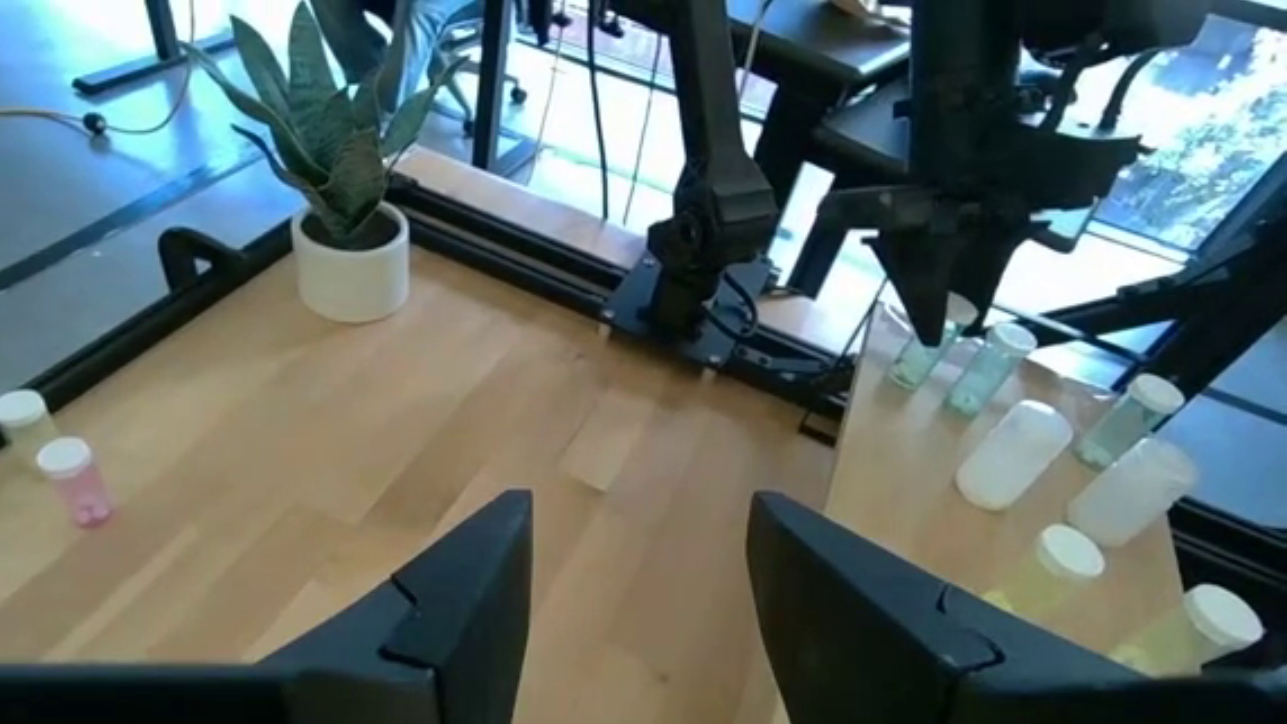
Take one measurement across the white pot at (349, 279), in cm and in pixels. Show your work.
True size ≈ 9.4 cm
Opposite edges: (297, 269), (407, 260)
Apparent size = √((407 − 297)² + (269 − 260)²) = 110 px
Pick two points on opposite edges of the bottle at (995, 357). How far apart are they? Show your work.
True size ≈ 6.3 cm
Opposite edges: (953, 407), (1022, 327)
Apparent size = √((1022 − 953)² + (407 − 327)²) = 106 px
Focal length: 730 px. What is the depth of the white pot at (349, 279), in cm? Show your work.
Depth = focal length × true size / apparent size = 730 × 9.4 / 110 = 62.4 cm
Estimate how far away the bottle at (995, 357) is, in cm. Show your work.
Depth = focal length × true size / apparent size = 730 × 6.3 / 106 = 43.4 cm
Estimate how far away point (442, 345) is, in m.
0.657
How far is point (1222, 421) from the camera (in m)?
2.305
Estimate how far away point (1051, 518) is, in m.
0.420
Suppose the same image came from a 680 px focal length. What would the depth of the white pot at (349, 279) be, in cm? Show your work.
Depth = focal length × true size / apparent size = 680 × 9.4 / 110 = 58.1 cm
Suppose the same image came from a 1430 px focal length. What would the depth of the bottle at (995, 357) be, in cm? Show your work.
Depth = focal length × true size / apparent size = 1430 × 6.3 / 106 = 85.0 cm
